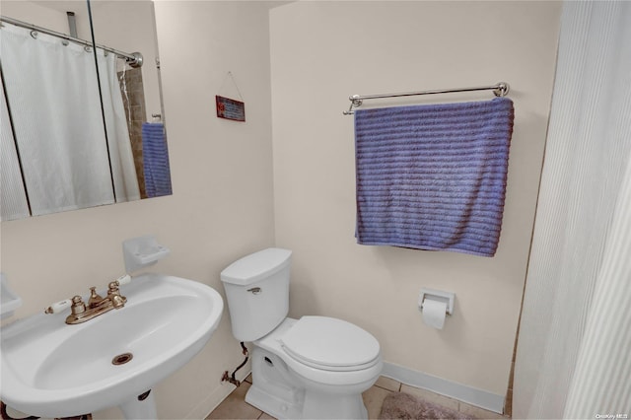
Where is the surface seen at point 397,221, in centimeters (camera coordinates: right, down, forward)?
(39, 5, 136)

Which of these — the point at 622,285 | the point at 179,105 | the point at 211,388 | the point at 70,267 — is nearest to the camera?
the point at 622,285

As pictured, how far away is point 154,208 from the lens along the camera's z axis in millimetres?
1114

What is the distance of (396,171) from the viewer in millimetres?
1319

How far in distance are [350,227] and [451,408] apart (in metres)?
1.06

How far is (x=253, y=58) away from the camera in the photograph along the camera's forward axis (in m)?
1.52

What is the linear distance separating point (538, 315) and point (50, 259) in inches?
63.6

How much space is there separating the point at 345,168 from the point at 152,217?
37.0 inches

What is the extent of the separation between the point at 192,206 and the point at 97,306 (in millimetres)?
508

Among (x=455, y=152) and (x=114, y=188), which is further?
(x=455, y=152)

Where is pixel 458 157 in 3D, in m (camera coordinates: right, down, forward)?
(0.60, -0.22, 1.21)

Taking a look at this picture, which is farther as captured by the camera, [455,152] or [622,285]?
[455,152]

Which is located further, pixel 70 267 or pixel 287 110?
pixel 287 110

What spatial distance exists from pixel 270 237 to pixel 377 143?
0.87m

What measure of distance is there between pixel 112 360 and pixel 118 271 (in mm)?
298

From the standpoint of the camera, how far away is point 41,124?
2.59ft

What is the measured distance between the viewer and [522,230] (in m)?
1.27

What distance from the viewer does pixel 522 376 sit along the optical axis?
1193mm

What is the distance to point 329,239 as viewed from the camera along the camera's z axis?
5.49 feet

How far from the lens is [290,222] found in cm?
177

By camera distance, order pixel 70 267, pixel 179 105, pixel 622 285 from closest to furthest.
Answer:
pixel 622 285, pixel 70 267, pixel 179 105

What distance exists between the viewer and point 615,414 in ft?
1.13

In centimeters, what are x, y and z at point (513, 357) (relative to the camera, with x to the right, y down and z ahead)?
(96, 71, 140)
